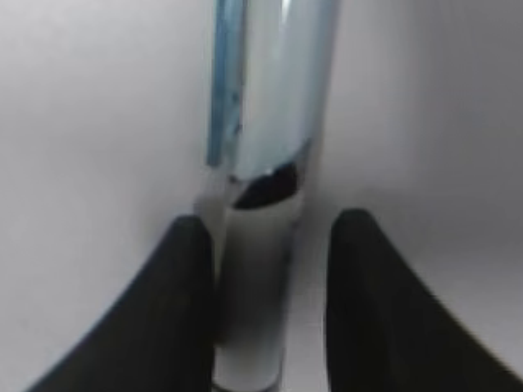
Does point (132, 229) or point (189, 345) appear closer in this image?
point (189, 345)

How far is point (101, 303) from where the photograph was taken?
0.128 m

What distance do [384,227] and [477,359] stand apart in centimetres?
4.3

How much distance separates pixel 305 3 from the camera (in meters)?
0.100

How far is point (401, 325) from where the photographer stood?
8.8cm

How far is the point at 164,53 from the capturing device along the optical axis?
0.110 metres

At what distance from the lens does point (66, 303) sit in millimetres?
128

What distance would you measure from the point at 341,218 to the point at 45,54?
0.156 feet

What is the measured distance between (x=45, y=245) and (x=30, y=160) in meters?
0.014

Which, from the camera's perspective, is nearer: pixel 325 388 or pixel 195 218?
pixel 195 218

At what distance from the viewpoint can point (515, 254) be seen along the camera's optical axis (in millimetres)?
127

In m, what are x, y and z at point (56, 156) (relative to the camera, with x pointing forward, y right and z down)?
(0.116, -0.029, -0.006)

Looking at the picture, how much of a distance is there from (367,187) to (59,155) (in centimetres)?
4.5

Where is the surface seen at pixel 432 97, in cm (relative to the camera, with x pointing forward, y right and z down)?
(11.4, 2.4, -1.4)

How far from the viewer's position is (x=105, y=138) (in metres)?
0.115

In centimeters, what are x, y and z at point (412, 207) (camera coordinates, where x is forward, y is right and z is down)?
(12.2, 2.3, 0.2)

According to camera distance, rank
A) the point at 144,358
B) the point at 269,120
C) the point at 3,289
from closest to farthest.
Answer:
1. the point at 144,358
2. the point at 269,120
3. the point at 3,289

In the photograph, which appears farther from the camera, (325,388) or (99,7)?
(325,388)

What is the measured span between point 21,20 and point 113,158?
0.023m

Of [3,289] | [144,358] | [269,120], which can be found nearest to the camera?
[144,358]

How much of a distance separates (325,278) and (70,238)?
0.130 ft

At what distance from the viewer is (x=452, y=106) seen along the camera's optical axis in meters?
0.115

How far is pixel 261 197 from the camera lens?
0.365ft
